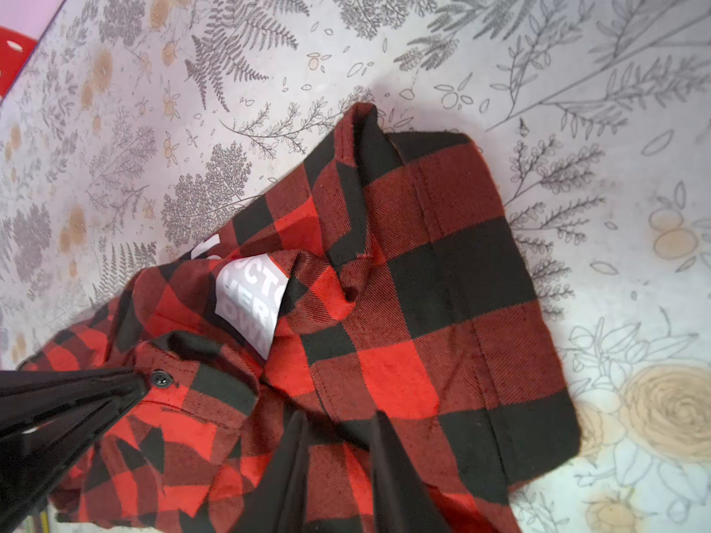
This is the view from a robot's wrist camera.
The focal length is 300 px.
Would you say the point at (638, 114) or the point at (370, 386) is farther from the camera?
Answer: the point at (370, 386)
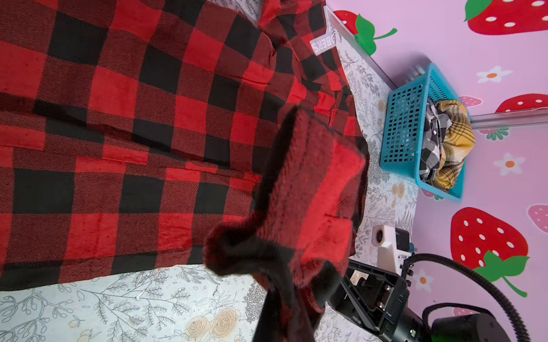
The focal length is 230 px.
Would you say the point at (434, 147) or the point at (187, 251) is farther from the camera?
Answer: the point at (434, 147)
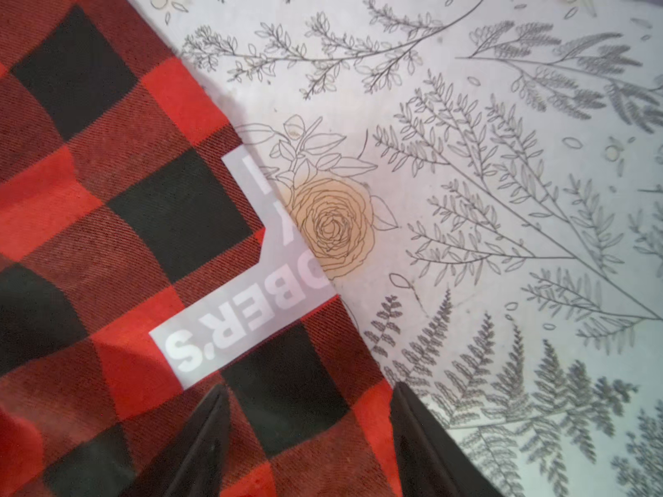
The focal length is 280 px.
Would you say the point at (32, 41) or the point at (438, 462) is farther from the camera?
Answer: the point at (32, 41)
